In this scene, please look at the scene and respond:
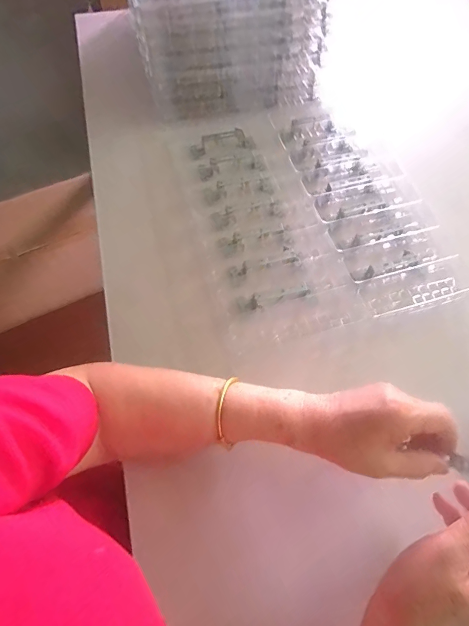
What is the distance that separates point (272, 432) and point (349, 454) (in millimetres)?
68

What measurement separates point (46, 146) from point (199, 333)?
1.817 metres

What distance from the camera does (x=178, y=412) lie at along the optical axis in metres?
0.358

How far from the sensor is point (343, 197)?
581 mm

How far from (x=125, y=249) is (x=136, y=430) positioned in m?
0.280

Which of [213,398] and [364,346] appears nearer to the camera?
[213,398]

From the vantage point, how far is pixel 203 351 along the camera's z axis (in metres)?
0.480

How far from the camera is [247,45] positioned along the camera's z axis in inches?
23.97

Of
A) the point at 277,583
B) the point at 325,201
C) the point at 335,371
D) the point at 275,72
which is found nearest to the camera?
the point at 277,583

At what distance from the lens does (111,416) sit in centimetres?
37.0

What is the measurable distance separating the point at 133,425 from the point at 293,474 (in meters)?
0.182

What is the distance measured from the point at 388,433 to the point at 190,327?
27.4cm

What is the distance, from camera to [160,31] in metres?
0.584

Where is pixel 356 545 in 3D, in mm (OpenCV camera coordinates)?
(119, 224, 362)

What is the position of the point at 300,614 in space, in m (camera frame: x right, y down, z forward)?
(0.061, 0.274, 0.346)

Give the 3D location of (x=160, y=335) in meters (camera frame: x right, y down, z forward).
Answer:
(-0.090, 0.028, 0.491)

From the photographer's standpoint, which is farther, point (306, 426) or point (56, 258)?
point (56, 258)

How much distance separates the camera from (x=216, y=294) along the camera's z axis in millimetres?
515

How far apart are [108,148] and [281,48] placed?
33.2 centimetres

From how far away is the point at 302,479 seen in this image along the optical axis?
0.417 meters

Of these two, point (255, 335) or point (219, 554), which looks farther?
point (255, 335)

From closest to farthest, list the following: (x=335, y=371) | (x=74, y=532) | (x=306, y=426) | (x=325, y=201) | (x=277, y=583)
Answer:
(x=74, y=532) → (x=306, y=426) → (x=277, y=583) → (x=335, y=371) → (x=325, y=201)

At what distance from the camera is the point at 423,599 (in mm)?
267
